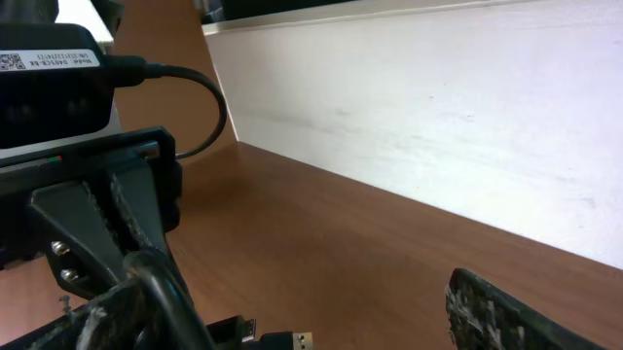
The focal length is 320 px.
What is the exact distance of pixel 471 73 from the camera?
0.482 meters

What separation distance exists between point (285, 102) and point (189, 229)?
1.325 ft

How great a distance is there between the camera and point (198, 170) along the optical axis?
985 millimetres

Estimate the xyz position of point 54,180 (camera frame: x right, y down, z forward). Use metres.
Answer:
(-0.114, 0.003, 0.140)

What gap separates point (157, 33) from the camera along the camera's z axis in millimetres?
884

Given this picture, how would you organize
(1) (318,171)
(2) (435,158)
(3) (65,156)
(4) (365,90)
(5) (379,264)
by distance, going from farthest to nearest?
1. (1) (318,171)
2. (4) (365,90)
3. (2) (435,158)
4. (5) (379,264)
5. (3) (65,156)

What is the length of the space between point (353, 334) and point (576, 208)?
0.373m

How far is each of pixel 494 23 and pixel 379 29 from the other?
0.191 meters

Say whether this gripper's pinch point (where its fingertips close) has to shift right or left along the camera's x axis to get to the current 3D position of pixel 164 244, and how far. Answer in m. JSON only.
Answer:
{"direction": "left", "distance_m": 0.066}

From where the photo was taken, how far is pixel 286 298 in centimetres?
50.4

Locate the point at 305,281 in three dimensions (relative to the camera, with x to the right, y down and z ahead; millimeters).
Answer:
(-7, 182, 531)

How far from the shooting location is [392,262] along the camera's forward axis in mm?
534

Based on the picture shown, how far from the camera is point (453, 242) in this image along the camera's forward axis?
55.1 cm

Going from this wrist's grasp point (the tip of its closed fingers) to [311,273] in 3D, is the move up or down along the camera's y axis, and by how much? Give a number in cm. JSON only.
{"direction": "down", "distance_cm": 13.8}

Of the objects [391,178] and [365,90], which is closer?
[365,90]

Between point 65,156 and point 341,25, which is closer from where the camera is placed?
point 65,156

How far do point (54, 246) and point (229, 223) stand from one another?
58.4 centimetres

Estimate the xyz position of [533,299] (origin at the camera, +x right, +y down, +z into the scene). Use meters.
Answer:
(0.311, 0.175, 0.434)

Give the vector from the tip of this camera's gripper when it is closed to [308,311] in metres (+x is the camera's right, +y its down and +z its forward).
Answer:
(-0.001, 0.175, 0.383)

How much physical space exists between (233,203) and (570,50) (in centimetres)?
68.6

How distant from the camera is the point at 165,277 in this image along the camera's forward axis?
3.58 inches

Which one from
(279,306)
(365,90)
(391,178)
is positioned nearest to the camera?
(279,306)

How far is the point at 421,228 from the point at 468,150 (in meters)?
0.166

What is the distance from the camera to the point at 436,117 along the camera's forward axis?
0.555m

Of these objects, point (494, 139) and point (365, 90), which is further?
point (365, 90)

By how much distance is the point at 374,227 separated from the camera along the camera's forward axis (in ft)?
2.028

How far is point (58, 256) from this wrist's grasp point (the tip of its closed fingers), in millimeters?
123
